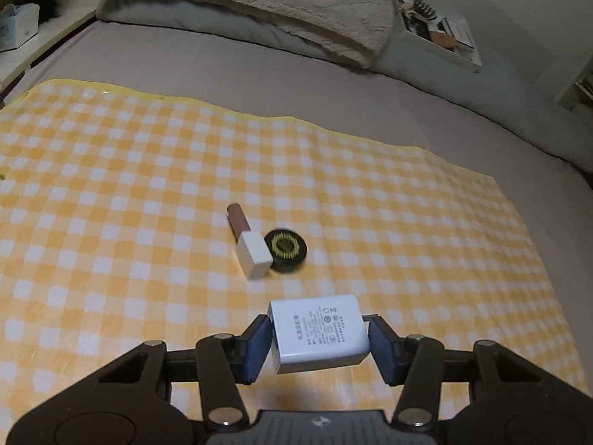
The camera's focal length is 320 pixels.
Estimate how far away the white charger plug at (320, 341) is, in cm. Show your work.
True size ≈ 3.4 cm
Edge pixels: (316, 297), (323, 369)
Size in the image = √((323 - 316)² + (369 - 297)²) = 72 px
Depth = focal length × true size / size in the image = 320 × 3.4 / 72 = 15.1 cm
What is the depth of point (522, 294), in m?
0.480
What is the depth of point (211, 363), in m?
0.084
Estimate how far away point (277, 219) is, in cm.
38.8
